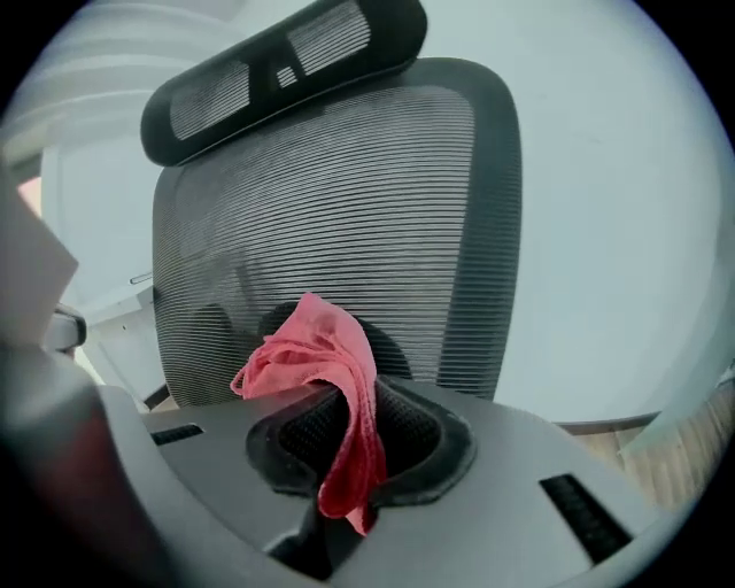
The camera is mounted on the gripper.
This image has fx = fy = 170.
the spot at (504, 214) observed depth (meters) ... 0.107
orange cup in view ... 0
red cloth (x, y) ... (329, 368)
the spot at (415, 188) camera range (meters) ... 0.120
